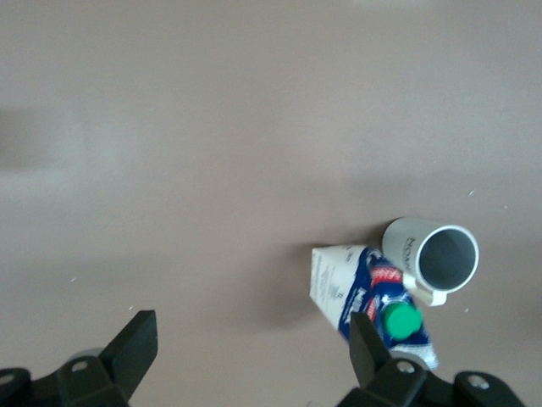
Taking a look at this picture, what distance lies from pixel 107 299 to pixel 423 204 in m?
0.47

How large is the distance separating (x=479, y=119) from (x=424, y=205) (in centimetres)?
15.0

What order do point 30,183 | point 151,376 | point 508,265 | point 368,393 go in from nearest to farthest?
point 368,393, point 30,183, point 151,376, point 508,265

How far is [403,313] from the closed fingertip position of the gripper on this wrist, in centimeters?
18.0

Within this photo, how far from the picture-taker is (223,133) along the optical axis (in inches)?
17.12

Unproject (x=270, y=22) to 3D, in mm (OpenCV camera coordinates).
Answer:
(-4, -241, 426)

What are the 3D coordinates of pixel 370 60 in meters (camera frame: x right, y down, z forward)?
(0.133, -0.201, 0.449)

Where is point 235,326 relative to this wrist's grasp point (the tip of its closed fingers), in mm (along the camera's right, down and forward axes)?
(-44, 109, 304)

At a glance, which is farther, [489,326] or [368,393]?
[489,326]

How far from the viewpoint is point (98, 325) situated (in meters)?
0.44

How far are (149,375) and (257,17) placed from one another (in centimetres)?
50.9

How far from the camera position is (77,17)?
1.301 ft

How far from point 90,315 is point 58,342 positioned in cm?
5.6

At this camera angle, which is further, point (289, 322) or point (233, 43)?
point (289, 322)

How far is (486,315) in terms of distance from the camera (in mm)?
520

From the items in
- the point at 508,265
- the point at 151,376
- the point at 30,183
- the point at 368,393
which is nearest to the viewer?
the point at 368,393

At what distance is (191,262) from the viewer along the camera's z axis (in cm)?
44.9

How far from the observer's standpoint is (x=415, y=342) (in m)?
0.29

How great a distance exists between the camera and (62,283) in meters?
0.43

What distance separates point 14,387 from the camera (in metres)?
0.09

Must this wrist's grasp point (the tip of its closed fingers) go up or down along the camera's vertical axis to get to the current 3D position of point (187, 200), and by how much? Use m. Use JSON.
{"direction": "up", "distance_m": 0.071}

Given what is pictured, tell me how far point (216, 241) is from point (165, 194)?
0.09m

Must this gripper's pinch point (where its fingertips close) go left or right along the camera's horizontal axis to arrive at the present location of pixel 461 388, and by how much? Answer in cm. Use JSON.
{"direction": "right", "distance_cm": 6.4}

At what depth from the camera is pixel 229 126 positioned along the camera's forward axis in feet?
1.43

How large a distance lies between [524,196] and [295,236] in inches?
14.33

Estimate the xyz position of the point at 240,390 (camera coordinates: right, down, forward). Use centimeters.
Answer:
(-5.0, 27.0, 48.1)
